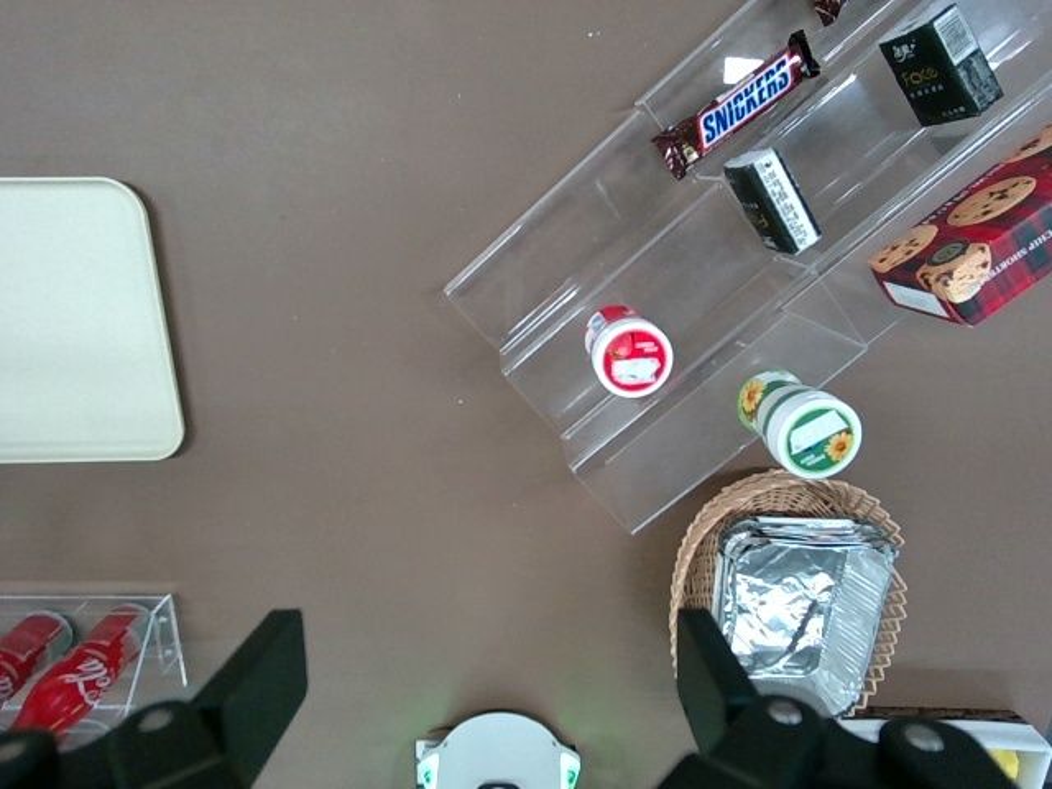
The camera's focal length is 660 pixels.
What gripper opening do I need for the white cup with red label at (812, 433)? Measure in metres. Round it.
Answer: 0.05 meters
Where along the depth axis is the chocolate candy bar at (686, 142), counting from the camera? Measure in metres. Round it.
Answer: 0.49 meters
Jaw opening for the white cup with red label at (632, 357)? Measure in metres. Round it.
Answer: 0.05 meters
